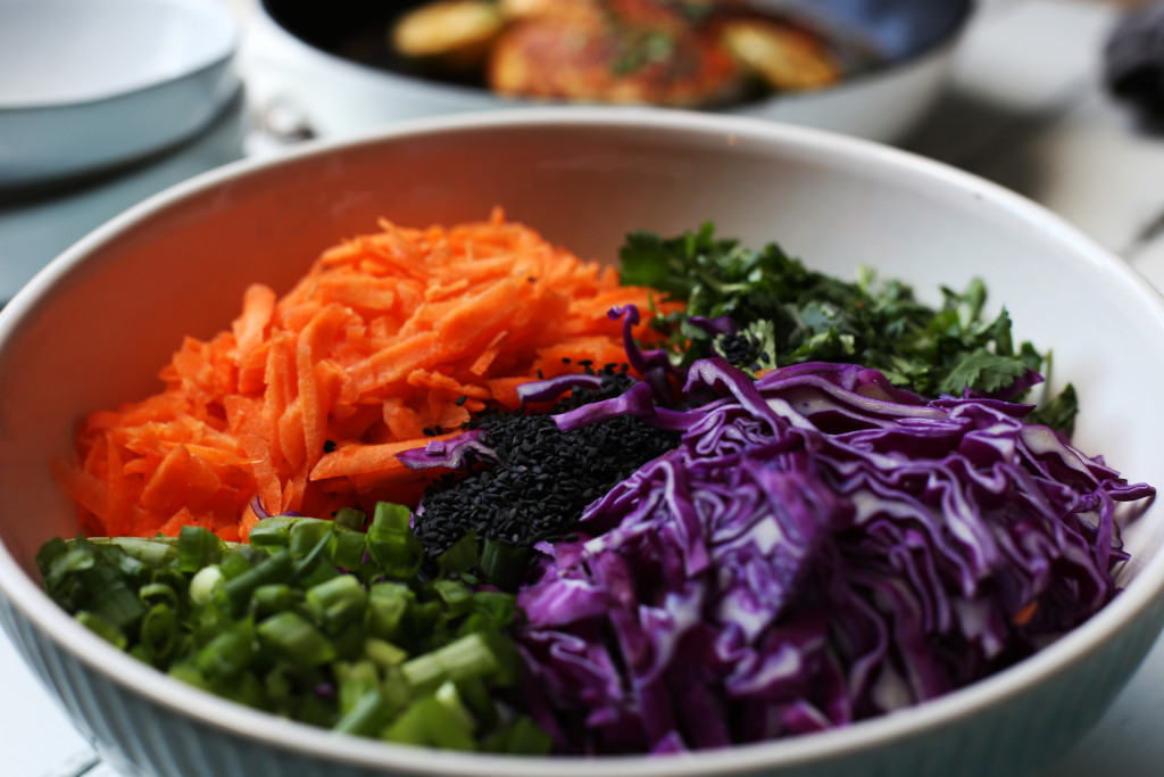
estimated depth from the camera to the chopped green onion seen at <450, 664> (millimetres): 307
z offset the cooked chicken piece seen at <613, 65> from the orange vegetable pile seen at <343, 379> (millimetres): 202
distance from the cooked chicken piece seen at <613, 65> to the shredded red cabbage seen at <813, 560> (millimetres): 323
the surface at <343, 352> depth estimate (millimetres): 393
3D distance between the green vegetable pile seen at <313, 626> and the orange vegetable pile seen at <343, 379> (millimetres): 89
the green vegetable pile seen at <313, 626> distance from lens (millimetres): 310
